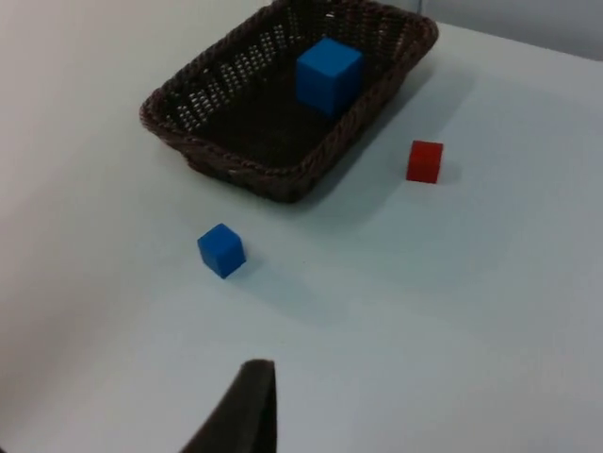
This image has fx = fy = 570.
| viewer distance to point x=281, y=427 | 40.5 cm |
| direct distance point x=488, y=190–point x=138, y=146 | 36.3 cm |
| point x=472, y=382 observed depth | 41.9 cm |
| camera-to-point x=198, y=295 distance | 48.5 cm |
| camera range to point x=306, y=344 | 44.7 cm |
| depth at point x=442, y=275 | 48.5 cm |
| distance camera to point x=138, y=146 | 62.0 cm |
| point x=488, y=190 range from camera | 54.7 cm |
